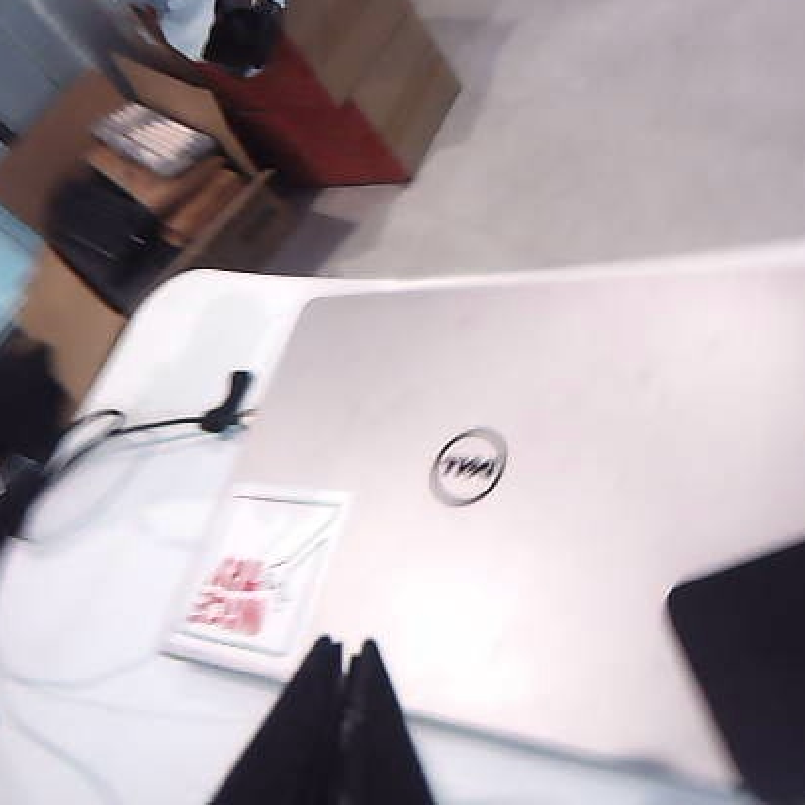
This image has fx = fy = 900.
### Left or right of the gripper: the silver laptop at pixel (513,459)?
Right.

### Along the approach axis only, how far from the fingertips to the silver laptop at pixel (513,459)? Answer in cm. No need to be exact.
About 27 centimeters.

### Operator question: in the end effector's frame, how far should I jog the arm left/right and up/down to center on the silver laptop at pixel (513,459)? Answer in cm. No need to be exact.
Right by 4 centimeters / down by 19 centimeters.

